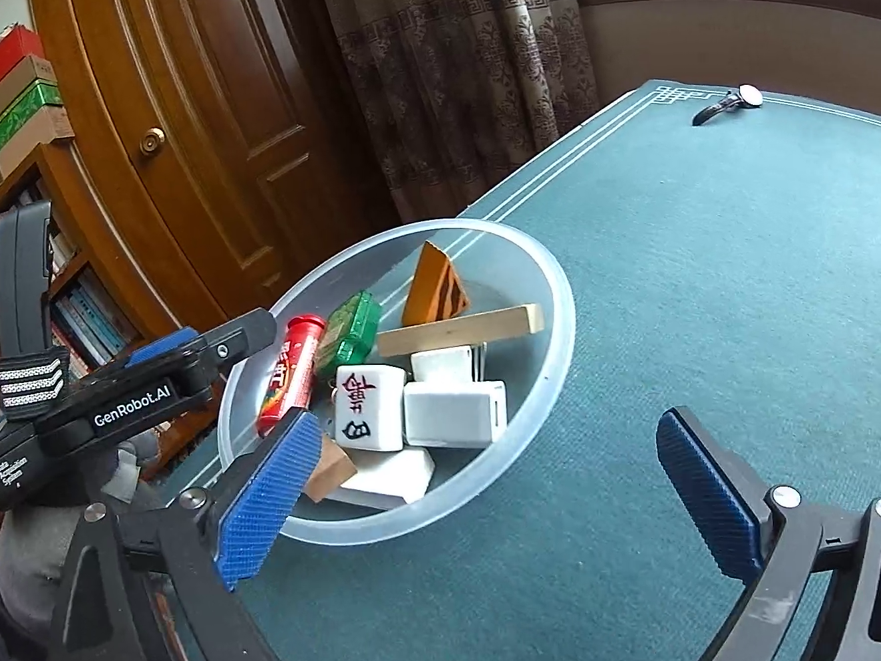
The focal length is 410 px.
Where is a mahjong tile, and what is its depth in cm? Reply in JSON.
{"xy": [369, 406], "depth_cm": 17.3}
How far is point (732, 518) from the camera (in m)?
0.064
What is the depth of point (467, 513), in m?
0.162
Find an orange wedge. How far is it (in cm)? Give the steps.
Position in the image: (433, 292)
Edges: (411, 282), (469, 300)
Size in pixels = √((469 - 411)² + (300 - 282)²) = 61 px
Real size ≈ 3.9 cm
Depth = focal length × real size / size in pixels = 410 × 3.9 / 61 = 26.2 cm
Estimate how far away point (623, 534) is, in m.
0.135
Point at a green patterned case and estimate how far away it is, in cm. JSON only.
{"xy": [353, 332], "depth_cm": 23.2}
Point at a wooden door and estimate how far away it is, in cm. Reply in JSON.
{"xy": [175, 88], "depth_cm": 70.6}
